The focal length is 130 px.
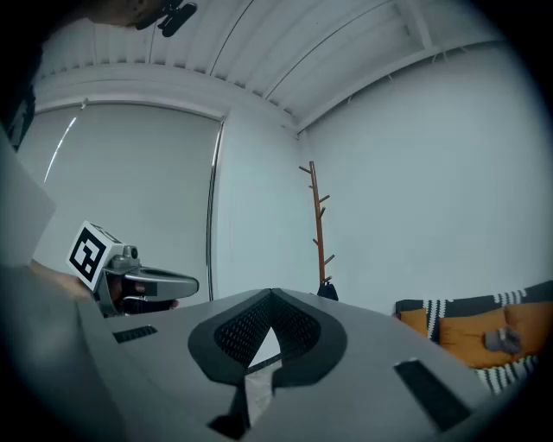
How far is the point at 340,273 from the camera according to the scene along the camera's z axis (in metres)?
1.094

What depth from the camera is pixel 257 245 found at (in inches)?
39.41

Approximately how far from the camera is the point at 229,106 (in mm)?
1045

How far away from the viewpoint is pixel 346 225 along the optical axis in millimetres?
1093

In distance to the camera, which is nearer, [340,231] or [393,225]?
[393,225]

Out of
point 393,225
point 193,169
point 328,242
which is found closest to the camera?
point 393,225

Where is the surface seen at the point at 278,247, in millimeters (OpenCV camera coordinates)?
(18, 218, 1101)

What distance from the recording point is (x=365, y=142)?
942mm

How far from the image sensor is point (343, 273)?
1076mm

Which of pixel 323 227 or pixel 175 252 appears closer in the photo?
pixel 175 252

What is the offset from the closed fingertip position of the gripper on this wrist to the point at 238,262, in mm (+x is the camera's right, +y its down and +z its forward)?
(-268, 241, 784)

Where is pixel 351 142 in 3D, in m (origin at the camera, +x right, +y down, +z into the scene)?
(0.724, -0.768, 1.053)

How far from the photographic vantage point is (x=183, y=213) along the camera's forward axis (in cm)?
91.0

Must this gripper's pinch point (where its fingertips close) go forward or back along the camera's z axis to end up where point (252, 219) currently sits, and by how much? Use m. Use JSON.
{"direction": "forward", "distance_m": 0.906}

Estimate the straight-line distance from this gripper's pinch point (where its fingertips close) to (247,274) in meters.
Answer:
0.898

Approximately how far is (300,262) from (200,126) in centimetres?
170.0

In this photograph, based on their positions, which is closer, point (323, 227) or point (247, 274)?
point (247, 274)

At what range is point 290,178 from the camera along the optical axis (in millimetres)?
1327

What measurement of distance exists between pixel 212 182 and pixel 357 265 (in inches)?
56.42

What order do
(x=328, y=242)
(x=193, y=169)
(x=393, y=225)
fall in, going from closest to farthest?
(x=393, y=225) < (x=193, y=169) < (x=328, y=242)

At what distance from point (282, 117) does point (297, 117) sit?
224 millimetres

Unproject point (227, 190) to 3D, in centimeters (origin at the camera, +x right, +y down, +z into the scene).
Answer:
(-36.8, -23.8, 93.7)

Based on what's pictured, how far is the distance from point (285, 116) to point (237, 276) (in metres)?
1.823

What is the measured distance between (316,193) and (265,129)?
1.020 metres

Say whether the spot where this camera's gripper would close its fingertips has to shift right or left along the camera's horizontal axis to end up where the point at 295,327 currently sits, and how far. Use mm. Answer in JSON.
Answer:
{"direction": "right", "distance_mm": 20}

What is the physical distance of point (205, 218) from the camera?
99.5 cm

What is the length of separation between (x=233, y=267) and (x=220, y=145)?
1.049 meters
